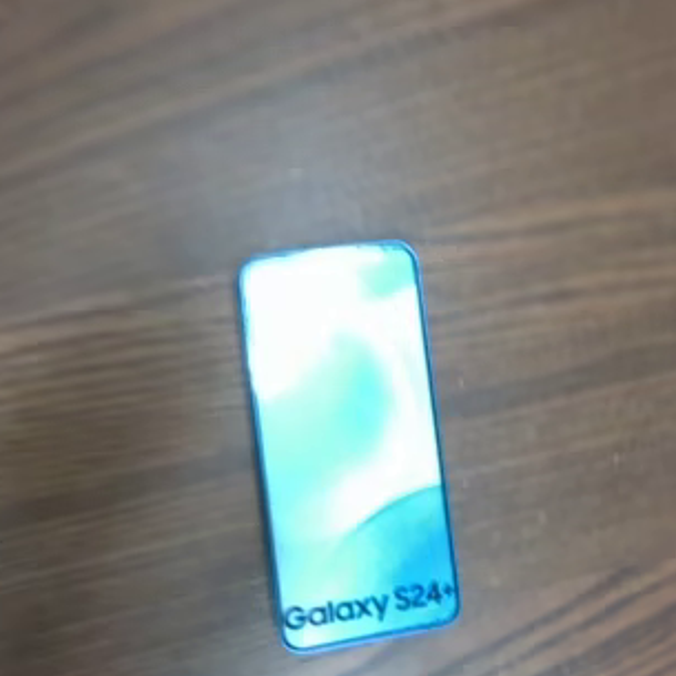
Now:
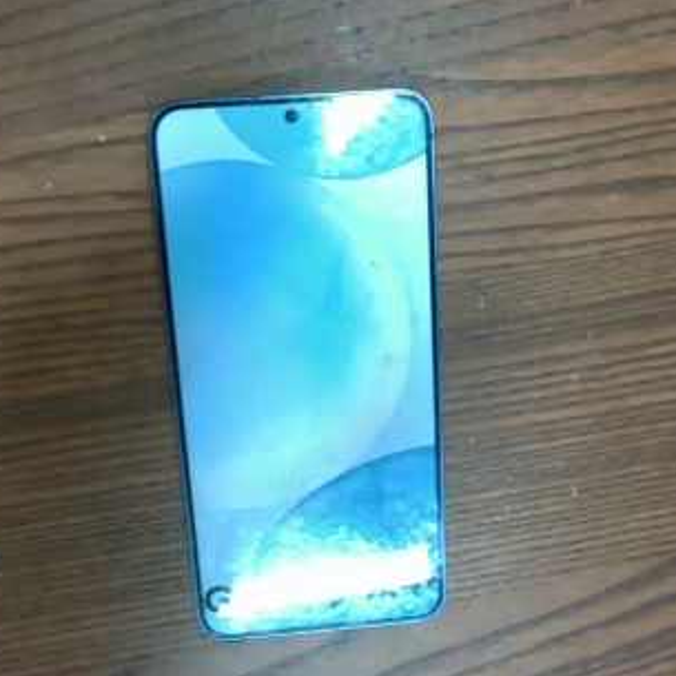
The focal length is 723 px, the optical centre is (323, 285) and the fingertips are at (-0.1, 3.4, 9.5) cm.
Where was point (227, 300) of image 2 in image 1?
[291, 387]
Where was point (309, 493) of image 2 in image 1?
[355, 527]
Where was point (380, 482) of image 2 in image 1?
[404, 517]
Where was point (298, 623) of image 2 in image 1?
[354, 635]
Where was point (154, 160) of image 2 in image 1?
[237, 295]
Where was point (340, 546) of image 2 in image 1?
[379, 569]
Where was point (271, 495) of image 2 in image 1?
[329, 530]
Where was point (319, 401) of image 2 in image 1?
[360, 458]
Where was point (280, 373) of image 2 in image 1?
[329, 439]
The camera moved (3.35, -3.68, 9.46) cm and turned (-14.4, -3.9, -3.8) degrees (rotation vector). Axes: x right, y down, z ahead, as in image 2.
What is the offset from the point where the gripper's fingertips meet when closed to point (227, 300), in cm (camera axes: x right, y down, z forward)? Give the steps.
In image 1: (291, 387)
Lens distortion: small
Corrected for the turn = (291, 387) rotated by (14.4, 3.9, 3.8) degrees = (340, 204)
Parallax in x = 340 − 227 = 113 px
Pixels from centre = 340 − 323 = 17 px
Depth = (focal length × move right − pixels from centre × move ahead) / parallax = (723 × 3.35 − 17 × 9.46) / 113 = (2422.05 − 160.82) / 113 = 2261.23 / 113 = 20.0 cm
Right of the camera = (x − centre x) × depth / focal length = (227 − 323) × 20.0 / 723 = -2.7 cm
Down from the camera = (y − centre y) × depth / focal length = (300 − 285) × 20.0 / 723 = 0.4 cm
Offset = (right, down, depth) − fingertips = (-2.7, 0.4, 20.0) − (-0.1, 3.4, 9.5) = (-2.6, -3.0, 10.5) cm
If I closed now, would that point be between the fingertips? no
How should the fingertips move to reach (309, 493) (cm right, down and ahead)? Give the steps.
In image 1: (355, 527)
Lens distortion: small
Corrected for the turn = (355, 527) rotated by (14.4, 3.9, 3.8) degrees = (392, 341)
Parallax in y = 341 − 493 = -152 px
Pixels from centre = 341 − 285 = 56 px
Depth = (focal length × move down − pixels from centre × move ahead) / parallax = (723 × (-3.68) − 56 × 9.46) / (-152) = (-2660.64 − 529.76) / (-152) = -3190.4 / (-152) = 21.0 cm
Right of the camera = (x − centre x) × depth / focal length = (309 − 323) × 21.0 / 723 = -0.4 cm
Down from the camera = (y − centre y) × depth / focal length = (493 − 285) × 21.0 / 723 = 6.0 cm
Offset = (right, down, depth) − fingertips = (-0.4, 6.0, 21.0) − (-0.1, 3.4, 9.5) = (-0.3, 2.6, 11.5) cm
If I closed now, would that point be between the fingertips? no
